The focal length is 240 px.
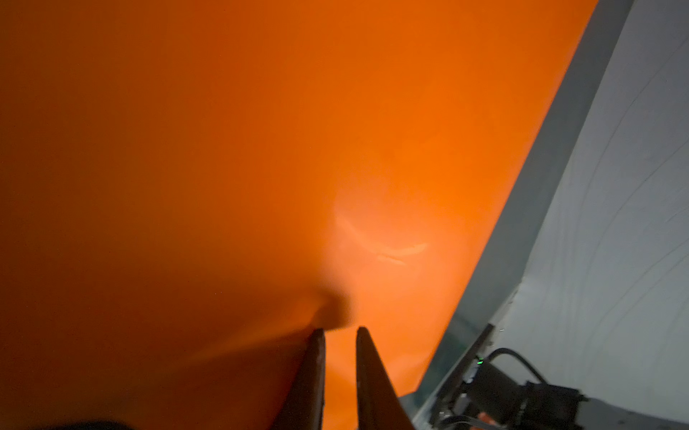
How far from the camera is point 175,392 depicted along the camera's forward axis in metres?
0.06

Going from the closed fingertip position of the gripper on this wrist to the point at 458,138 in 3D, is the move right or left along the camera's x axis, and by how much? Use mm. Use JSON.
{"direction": "right", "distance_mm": 46}

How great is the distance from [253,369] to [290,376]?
0.059 ft

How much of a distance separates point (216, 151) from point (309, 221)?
0.100ft

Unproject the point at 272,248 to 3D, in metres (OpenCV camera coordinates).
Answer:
(-0.018, 0.010, 0.064)

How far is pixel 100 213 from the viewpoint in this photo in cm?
4.0

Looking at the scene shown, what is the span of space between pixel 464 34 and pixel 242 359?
0.375 feet

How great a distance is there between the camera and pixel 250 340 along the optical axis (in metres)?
0.07

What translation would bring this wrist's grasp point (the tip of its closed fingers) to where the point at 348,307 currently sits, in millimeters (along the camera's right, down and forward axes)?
(4, -13, 3)

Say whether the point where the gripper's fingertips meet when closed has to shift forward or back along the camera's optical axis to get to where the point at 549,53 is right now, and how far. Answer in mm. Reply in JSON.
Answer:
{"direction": "forward", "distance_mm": 25}

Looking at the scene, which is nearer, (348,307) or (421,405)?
(348,307)

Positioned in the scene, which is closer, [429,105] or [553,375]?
[429,105]

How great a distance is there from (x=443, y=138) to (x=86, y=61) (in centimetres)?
9.1

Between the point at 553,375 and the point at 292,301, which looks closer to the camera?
the point at 292,301

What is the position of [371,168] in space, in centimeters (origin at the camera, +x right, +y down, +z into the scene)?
(1.0, -1.1, 7.4)

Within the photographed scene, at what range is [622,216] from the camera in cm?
43.3

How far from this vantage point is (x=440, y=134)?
0.281ft

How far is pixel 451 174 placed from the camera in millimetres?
100

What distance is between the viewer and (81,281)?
42mm

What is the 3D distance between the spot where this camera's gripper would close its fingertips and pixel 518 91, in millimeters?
133

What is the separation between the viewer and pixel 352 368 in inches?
4.43

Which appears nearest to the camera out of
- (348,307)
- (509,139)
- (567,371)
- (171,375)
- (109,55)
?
(109,55)

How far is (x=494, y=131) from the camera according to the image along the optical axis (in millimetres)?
110

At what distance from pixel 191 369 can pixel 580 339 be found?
2.418ft

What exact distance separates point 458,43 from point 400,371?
167 millimetres

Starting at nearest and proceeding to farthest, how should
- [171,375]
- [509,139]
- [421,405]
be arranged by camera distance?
[171,375] → [509,139] → [421,405]

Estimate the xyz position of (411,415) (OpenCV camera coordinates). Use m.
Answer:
(0.075, 0.204, 0.253)
